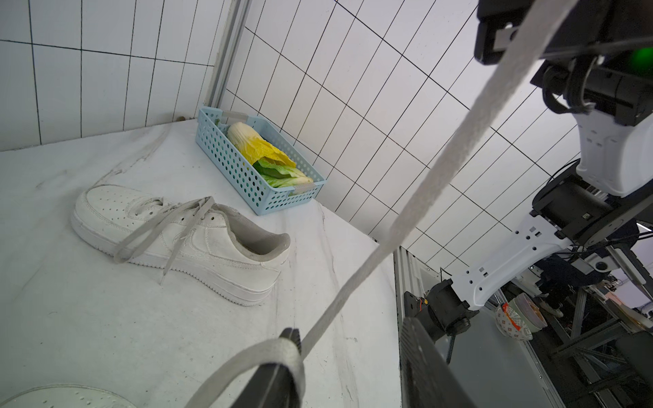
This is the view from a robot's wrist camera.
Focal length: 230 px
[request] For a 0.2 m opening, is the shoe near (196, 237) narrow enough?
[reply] Yep
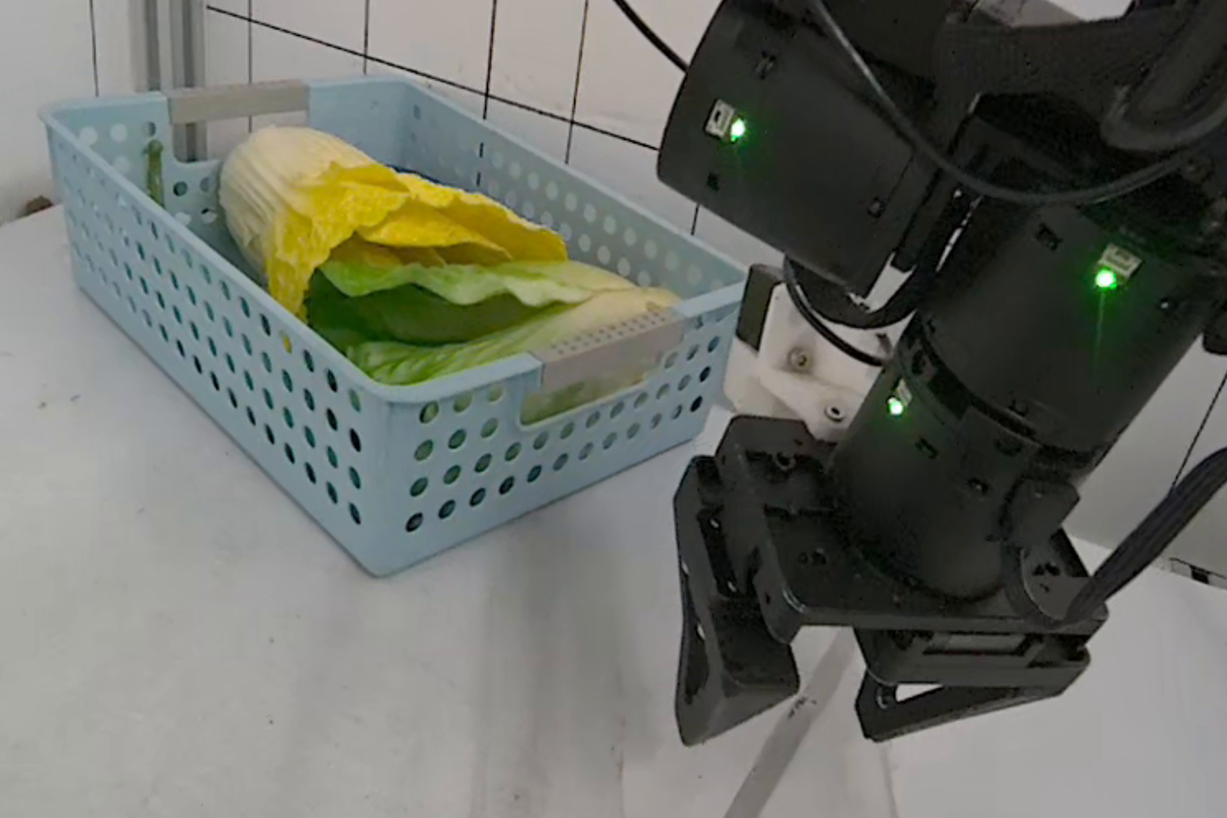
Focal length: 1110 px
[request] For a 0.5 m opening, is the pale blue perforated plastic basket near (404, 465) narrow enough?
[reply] Yep
